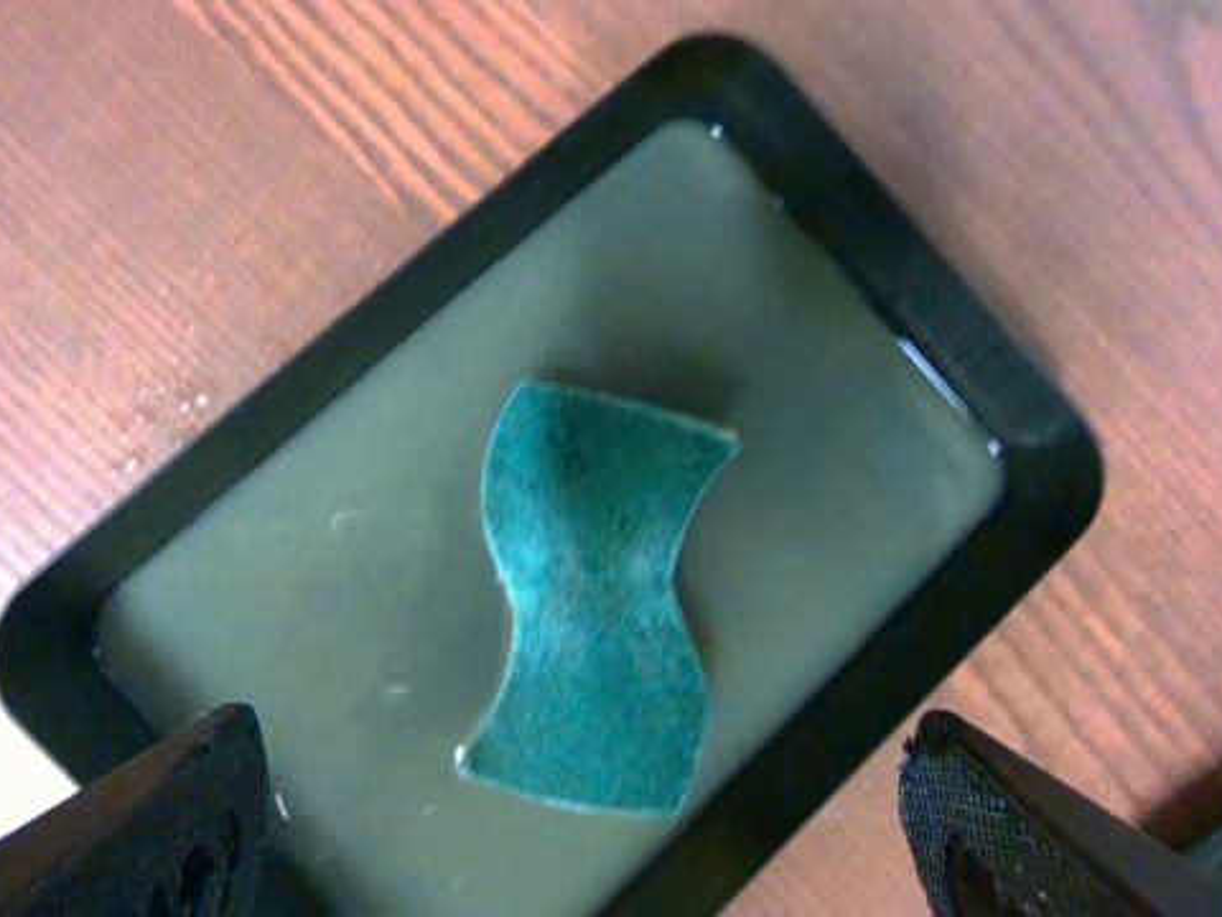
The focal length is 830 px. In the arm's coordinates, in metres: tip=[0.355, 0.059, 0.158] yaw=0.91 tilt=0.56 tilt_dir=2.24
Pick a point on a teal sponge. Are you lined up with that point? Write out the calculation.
Teal sponge: at (594, 599)
Going straight down, the gripper lands at: (506, 618)
Gap right in the image ≈ 0.024 m
Gap up in the image ≈ 0.006 m
Image right, in the arm's axes = (cos(yaw), sin(yaw)) = (cos(0.91), sin(0.91)) = (0.614, 0.790)
Image up, in the arm's axes = (-sin(yaw), cos(yaw)) = (-0.790, 0.614)
Move = gap right × image right + gap up × image up = 0.024 × (0.614, 0.790) + 0.006 × (-0.790, 0.614) = (0.010, 0.023) m
New position = tip + move = (0.355, 0.059) + (0.010, 0.023) = (0.365, 0.082) m
Length of the move = √(0.010² + 0.023²) = 0.025 m
Lined up (within 0.02 m)? 0.025 ≥ 0.02, so no
